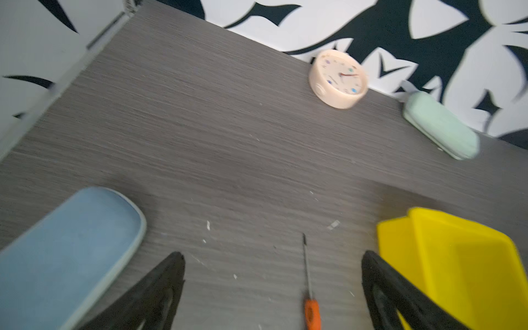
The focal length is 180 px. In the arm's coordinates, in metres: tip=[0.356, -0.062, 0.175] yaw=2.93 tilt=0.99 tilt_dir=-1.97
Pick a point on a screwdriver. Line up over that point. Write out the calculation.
Screwdriver: pixel (312, 315)
Going straight down, the gripper lands at: (231, 266)
Offset right in the picture ≈ 0.103 m
Offset up in the picture ≈ -0.051 m
Picture right, in the arm's axes = (cos(yaw), sin(yaw)) = (cos(2.93), sin(2.93)) = (-0.978, 0.210)
Picture up, in the arm's axes = (-sin(yaw), cos(yaw)) = (-0.210, -0.978)
Move = offset right × picture right + offset up × picture up = 0.103 × (-0.978, 0.210) + (-0.051) × (-0.210, -0.978) = (-0.090, 0.072) m
Target = tip + move = (0.356, -0.062) + (-0.090, 0.072) = (0.266, 0.010) m
Length of the move = √((-0.090)² + 0.072²) = 0.115 m
Lined up before the move (within 0.02 m)? 0.115 ≥ 0.02, so no
